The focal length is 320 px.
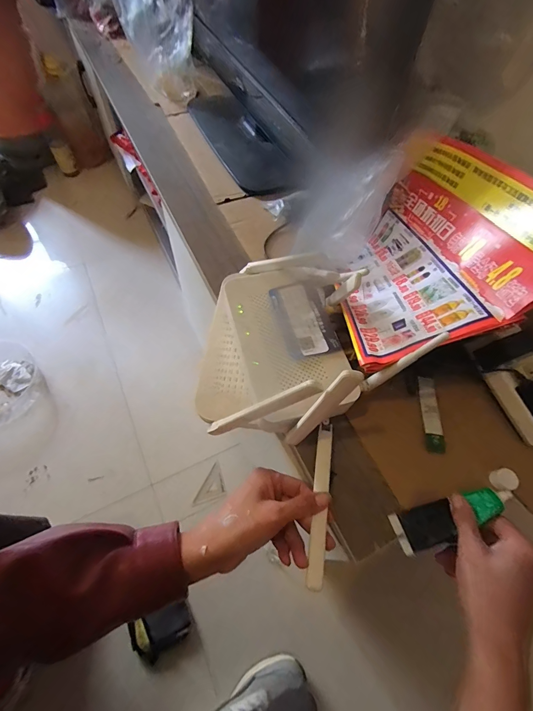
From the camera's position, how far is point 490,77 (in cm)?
39.2

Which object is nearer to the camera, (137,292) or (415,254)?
(415,254)

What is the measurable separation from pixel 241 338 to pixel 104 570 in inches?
9.72

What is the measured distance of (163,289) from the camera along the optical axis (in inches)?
40.35

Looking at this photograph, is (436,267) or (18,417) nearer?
(436,267)

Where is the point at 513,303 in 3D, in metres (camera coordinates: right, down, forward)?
(0.220, -0.046, 0.287)

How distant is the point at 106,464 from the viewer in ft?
2.632

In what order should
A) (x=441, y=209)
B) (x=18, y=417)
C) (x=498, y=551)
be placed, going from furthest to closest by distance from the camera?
(x=18, y=417) > (x=441, y=209) > (x=498, y=551)

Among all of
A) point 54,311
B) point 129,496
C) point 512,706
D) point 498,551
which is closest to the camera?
point 512,706

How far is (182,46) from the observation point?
2.526ft

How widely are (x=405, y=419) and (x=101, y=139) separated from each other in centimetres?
161.4

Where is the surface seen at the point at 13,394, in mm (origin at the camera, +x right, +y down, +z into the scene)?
(-679, 105, 865)

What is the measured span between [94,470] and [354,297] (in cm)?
74.4

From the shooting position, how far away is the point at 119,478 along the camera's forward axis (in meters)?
0.784

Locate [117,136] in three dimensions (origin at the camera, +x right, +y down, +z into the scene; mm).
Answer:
(-475, -699, 1026)

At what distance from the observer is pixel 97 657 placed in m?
0.628

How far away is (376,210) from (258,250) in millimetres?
222

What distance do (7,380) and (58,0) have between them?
129.7cm

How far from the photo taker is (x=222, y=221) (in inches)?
22.94

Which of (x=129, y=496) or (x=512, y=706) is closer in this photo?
(x=512, y=706)

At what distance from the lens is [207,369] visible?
401 millimetres

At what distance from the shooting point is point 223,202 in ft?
2.013

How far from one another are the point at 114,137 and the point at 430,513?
129.9 centimetres
